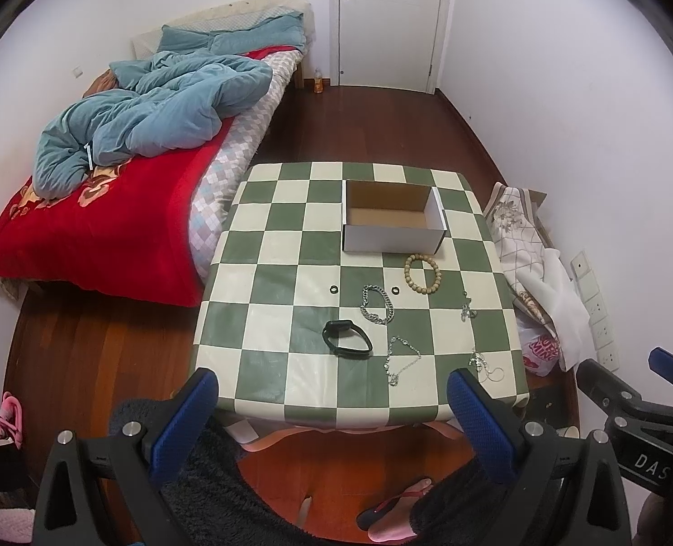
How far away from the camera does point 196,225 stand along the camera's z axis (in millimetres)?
551

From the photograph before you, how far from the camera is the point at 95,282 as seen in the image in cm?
65.0

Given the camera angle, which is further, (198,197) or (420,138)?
(420,138)

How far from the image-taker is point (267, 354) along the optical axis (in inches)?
15.92

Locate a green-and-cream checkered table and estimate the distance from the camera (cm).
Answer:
(284, 226), 54.6 cm

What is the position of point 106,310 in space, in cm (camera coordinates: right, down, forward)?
(-99.2, 14.6, 88.7)

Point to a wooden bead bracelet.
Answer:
(423,273)

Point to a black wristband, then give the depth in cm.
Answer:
(346, 338), 42.3 cm

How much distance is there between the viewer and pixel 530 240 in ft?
2.82

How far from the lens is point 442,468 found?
2.115 ft

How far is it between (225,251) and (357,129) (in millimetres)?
1448

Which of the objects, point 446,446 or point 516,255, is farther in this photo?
point 516,255

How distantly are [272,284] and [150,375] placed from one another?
704 millimetres

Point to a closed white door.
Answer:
[388, 32]

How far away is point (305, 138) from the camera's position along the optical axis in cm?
153.5

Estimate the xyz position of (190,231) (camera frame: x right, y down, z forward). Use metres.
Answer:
(-0.323, -0.096, 0.550)

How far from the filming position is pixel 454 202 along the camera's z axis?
1.963 feet

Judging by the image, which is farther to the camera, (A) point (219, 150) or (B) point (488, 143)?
(B) point (488, 143)

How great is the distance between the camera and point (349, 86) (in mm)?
2094

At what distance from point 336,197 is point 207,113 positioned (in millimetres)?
421

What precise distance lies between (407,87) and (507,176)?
1.46 m

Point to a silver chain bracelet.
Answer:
[377, 304]

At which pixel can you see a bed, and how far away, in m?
[103, 217], 0.521 m
